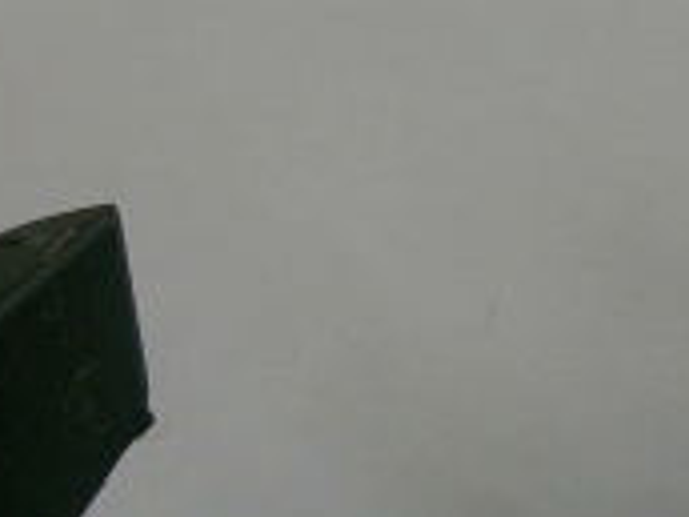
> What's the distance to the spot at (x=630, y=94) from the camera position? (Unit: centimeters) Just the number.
19.8
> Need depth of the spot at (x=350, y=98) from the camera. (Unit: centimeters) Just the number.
22.3
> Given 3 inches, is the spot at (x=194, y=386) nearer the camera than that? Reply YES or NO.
NO
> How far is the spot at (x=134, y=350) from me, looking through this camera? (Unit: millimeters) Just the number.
93
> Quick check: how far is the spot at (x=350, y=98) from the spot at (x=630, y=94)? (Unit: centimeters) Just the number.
7.0
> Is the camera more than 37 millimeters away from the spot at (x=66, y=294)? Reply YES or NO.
YES
